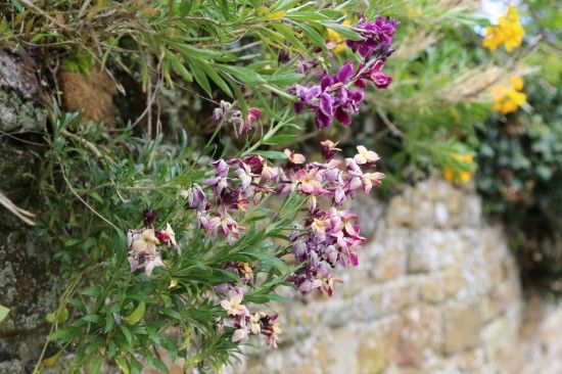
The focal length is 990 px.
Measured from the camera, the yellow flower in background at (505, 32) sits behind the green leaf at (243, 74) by 16.6 inches.
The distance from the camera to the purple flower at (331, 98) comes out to 33.7 inches.
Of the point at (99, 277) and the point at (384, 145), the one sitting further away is the point at (384, 145).
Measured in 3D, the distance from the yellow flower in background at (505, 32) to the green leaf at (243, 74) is 20.9 inches.
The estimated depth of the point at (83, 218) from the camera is 36.6 inches.
